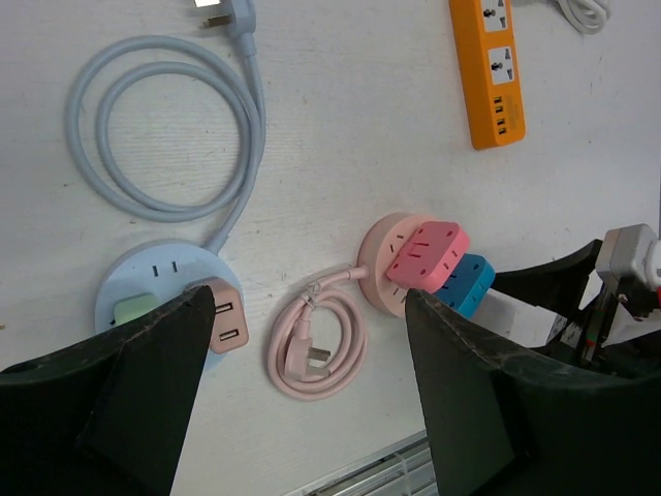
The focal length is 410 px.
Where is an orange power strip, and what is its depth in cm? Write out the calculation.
Pixel: (480, 21)
Edges: (462, 75), (517, 66)
Apparent size = √((517 − 462)² + (75 − 66)²) = 56 px
Real size ≈ 5.6 cm
Depth = focal length × real size ÷ apparent size = 410 × 5.6 ÷ 56 = 41.0 cm
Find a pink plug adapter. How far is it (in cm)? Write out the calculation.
Pixel: (432, 252)
Edges: (407, 288), (452, 222)
Apparent size = √((452 − 407)² + (288 − 222)²) = 80 px
Real size ≈ 6.9 cm
Depth = focal length × real size ÷ apparent size = 410 × 6.9 ÷ 80 = 35.4 cm
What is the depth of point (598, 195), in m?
0.558
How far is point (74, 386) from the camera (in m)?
0.068
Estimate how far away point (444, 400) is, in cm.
10.2
